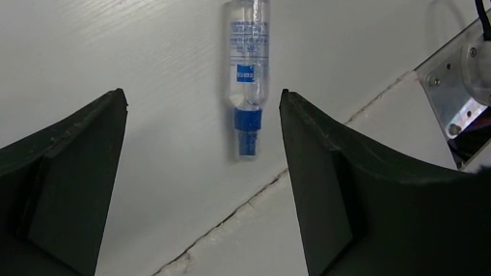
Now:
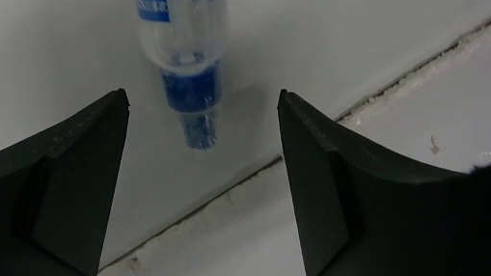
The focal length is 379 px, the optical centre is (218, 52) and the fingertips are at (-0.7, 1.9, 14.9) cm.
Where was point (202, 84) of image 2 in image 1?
[254, 116]
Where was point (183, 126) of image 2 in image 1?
[239, 140]
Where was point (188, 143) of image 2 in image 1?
[240, 152]
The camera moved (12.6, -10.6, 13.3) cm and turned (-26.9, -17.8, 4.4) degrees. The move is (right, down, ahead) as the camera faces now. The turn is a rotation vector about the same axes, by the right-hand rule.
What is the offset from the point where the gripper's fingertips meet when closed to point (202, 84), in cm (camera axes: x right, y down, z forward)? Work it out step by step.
Match in image 1: (254, 116)
Lens distortion: small
With the camera's turn undone = (254, 116) rotated by (26.9, 17.8, -4.4) degrees = (385, -78)
Disparity in x = 385 - 202 = 183 px
Pixels from centre = 385 - 218 = 167 px
Depth = (focal length × move right - pixels from centre × move ahead) / disparity = (379 × 12.6 - 167 × 13.3) / 183 = (4775.4 - 2221.1) / 183 = 2554.3 / 183 = 14.0 cm
Right of the camera = (x - centre x) × depth / focal length = (202 - 218) × 14.0 / 379 = -0.6 cm
Down from the camera = (y - centre y) × depth / focal length = (84 - 52) × 14.0 / 379 = 1.2 cm
Offset = (right, down, depth) - fingertips = (-0.6, 1.2, 14.0) - (-0.7, 1.9, 14.9) = (0.1, -0.7, -0.9) cm
Between the fingers? maybe
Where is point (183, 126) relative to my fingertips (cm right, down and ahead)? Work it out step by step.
Match in image 1: (239, 140)
Lens distortion: small
With the camera's turn undone = (239, 140) rotated by (26.9, 17.8, -4.4) degrees = (366, -50)
Disparity in x = 366 - 183 = 183 px
Pixels from centre = 366 - 218 = 148 px
Depth = (focal length × move right - pixels from centre × move ahead) / disparity = (379 × 12.6 - 148 × 13.3) / 183 = (4775.4 - 1968.4) / 183 = 2807 / 183 = 15.3 cm
Right of the camera = (x - centre x) × depth / focal length = (183 - 218) × 15.3 / 379 = -1.4 cm
Down from the camera = (y - centre y) × depth / focal length = (126 - 52) × 15.3 / 379 = 3.0 cm
Offset = (right, down, depth) - fingertips = (-1.4, 3.0, 15.3) - (-0.7, 1.9, 14.9) = (-0.7, 1.1, 0.4) cm
Between the fingers? maybe
